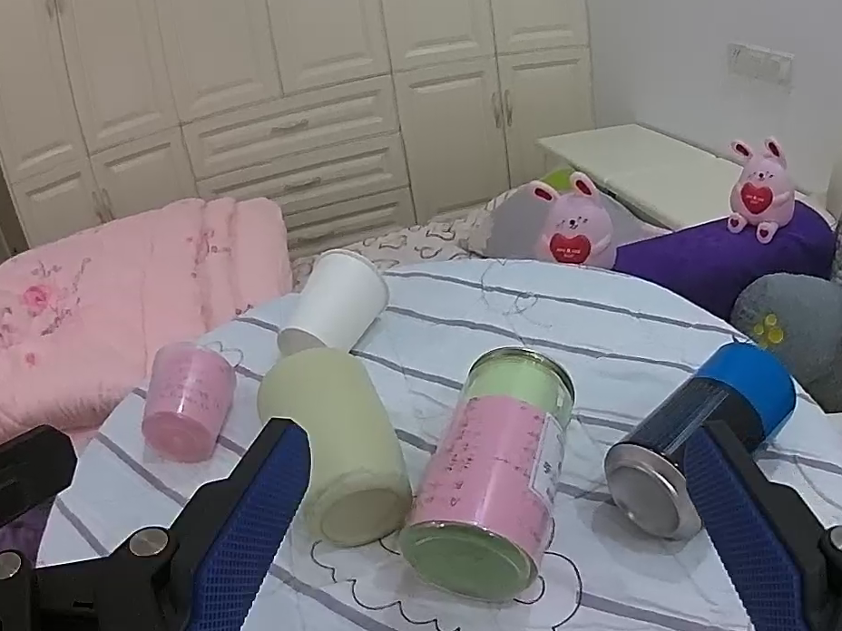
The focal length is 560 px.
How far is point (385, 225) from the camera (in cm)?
214.7
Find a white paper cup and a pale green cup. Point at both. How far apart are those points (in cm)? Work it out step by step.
White paper cup: at (333, 302), depth ≈ 42.7 cm
Pale green cup: at (347, 454), depth ≈ 27.4 cm
Gap across the image ≈ 8.9 cm
Depth gap = 42.7 − 27.4 = 15.3 cm
Straight-line distance = √(gap across the image² + depth gap²) = √(8.9² + 15.3²) = 17.7 cm
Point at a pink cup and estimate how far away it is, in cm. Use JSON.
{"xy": [190, 402], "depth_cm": 34.0}
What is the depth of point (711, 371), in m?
0.297
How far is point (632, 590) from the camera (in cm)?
24.3
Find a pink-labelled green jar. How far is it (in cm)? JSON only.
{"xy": [496, 490], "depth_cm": 24.1}
